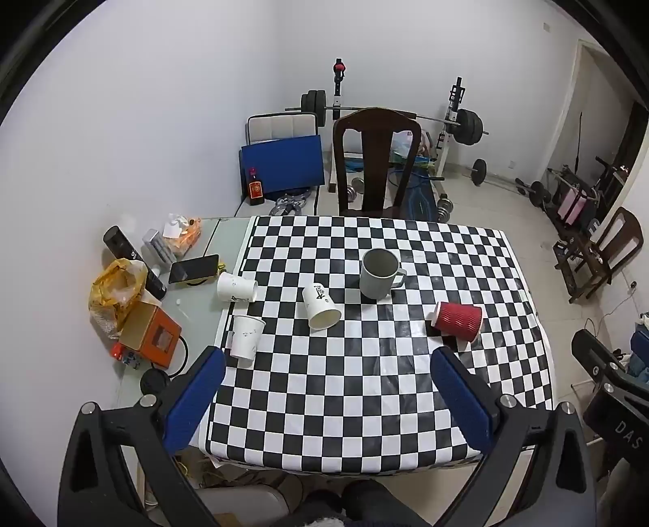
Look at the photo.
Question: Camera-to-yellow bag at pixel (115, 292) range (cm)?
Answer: Depth: 40.0 cm.

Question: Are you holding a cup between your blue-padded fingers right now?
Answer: No, neither of my grippers is holding a cup.

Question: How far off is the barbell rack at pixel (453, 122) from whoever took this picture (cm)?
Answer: The camera is 161.9 cm from the barbell rack at pixel (453, 122).

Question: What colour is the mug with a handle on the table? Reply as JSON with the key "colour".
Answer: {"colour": "grey"}

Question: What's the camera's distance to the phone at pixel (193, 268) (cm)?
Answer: Close to 64.4 cm.

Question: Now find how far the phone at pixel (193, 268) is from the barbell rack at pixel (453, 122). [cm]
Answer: It's about 216.6 cm.

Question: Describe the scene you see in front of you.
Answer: A table with a patterned cloth stands in a white-walled room, with several cups on and beside it and assorted items along the left side. Behind it are a dark wooden chair and a barbell on a rack, with more exercise weights nearby. Two dark gripper arms with blue pads reach in from the bottom of the view.

